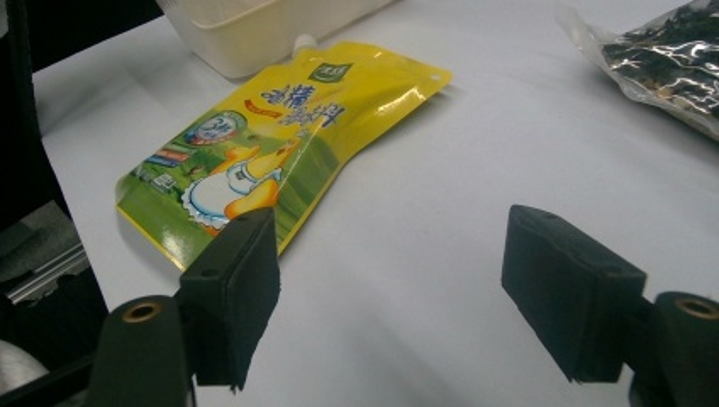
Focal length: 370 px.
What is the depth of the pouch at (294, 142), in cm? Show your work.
Actual size: about 19.3 cm
Endpoints: (157, 248), (405, 58)
Apparent size = sqrt((405 - 157)^2 + (248 - 58)^2) = 312 px
Depth = focal length * actual size / apparent size = 370 * 19.3 / 312 = 22.9 cm
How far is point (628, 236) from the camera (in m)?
0.159
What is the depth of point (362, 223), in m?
0.191
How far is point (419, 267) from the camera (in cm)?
16.8
